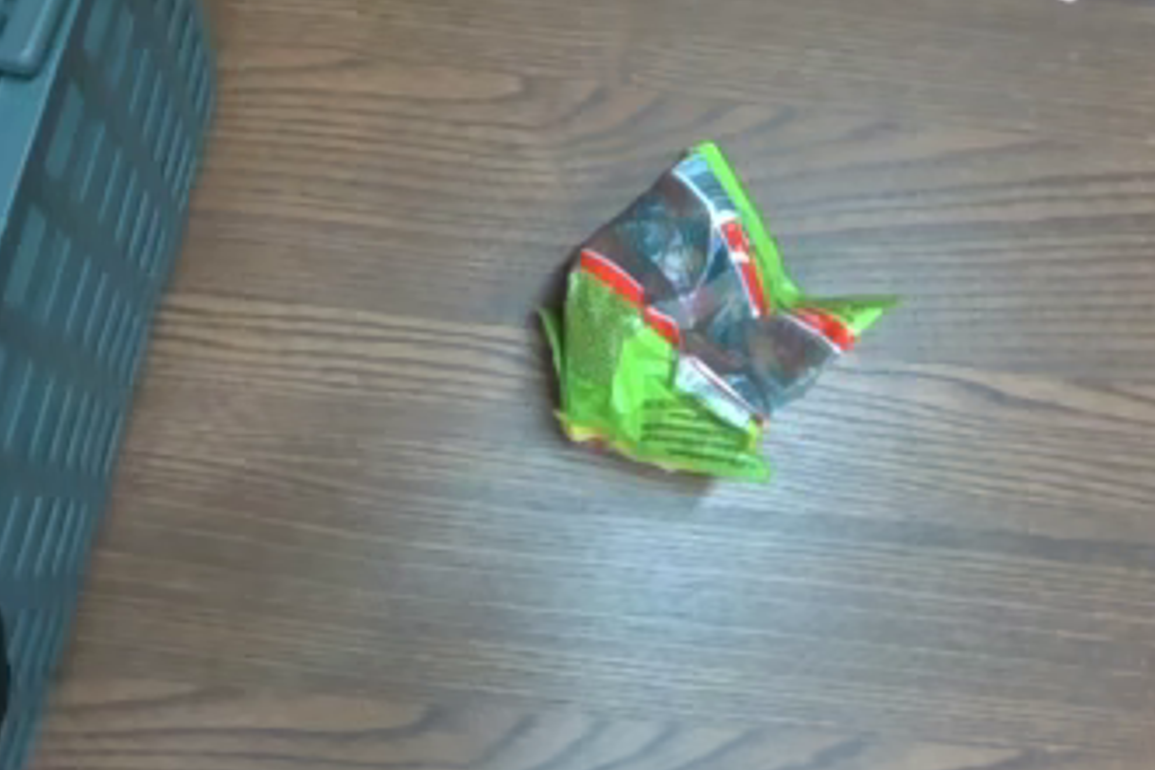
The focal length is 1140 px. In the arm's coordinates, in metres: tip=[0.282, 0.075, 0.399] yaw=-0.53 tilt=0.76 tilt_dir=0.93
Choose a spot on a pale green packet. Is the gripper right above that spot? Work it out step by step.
Pale green packet: pixel (694, 337)
Where the gripper would land: (483, 597)
Offset right in the picture ≈ 0.084 m
Offset up in the picture ≈ 0.107 m
Picture right, in the arm's axes = (cos(yaw), sin(yaw)) = (cos(-0.53), sin(-0.53)) = (0.863, -0.506)
Picture up, in the arm's axes = (-sin(yaw), cos(yaw)) = (0.506, 0.863)
Move = offset right · picture right + offset up · picture up = 0.084 · (0.863, -0.506) + 0.107 · (0.506, 0.863) = (0.127, 0.050) m
Target = tip + move = (0.282, 0.075) + (0.127, 0.050) = (0.409, 0.125) m
Length of the move = √(0.127² + 0.050²) = 0.136 m
Lined up (within 0.02 m)? 0.136 ≥ 0.02, so no
